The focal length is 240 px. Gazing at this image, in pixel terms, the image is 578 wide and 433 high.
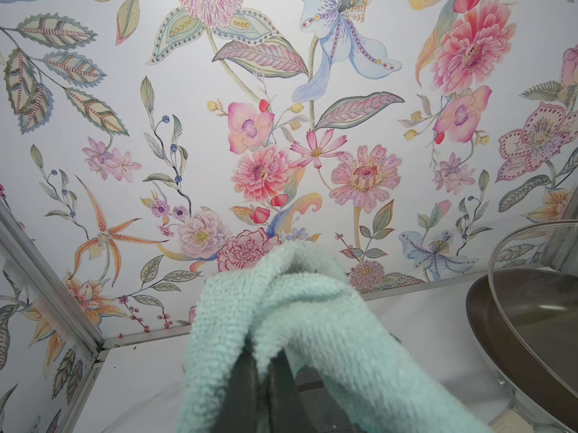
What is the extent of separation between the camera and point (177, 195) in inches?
18.29

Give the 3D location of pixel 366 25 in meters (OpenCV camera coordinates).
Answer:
(0.120, -0.284, 0.394)

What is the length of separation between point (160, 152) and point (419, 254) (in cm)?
64.6

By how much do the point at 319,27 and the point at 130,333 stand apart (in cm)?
77.3

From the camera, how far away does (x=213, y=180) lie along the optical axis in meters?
0.465

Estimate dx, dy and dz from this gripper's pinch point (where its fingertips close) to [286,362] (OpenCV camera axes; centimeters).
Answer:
(0.9, -0.5, -1.7)

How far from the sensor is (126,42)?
0.337m

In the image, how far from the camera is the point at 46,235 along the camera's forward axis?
0.447 m

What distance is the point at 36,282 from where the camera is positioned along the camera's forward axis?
1.506ft

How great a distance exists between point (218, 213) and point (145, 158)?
0.167 metres

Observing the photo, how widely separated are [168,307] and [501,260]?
2.874 ft

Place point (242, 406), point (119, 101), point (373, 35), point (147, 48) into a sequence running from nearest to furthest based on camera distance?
point (242, 406) < point (147, 48) < point (119, 101) < point (373, 35)

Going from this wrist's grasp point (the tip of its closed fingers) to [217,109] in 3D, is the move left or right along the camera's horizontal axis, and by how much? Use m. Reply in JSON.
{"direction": "left", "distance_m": 0.115}

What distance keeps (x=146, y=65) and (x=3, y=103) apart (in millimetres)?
239

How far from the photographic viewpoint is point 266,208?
51.9cm

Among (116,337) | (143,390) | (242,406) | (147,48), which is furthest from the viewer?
(116,337)

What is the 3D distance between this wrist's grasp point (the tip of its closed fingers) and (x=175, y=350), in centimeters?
58.2

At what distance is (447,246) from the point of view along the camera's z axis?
2.168ft

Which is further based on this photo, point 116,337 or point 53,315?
point 116,337

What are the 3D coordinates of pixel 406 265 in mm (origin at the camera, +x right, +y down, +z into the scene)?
(301, 119, 673)

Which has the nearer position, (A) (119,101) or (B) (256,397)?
(B) (256,397)

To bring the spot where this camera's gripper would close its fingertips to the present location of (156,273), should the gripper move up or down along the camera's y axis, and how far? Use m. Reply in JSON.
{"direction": "down", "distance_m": 0.076}

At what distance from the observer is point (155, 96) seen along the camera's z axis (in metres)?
0.378

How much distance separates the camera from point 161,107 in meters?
0.387

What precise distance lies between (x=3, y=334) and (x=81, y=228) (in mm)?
218

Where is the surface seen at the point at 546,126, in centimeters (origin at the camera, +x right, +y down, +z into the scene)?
(50.0, -16.6, 53.1)

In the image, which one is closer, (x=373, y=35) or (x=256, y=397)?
(x=256, y=397)
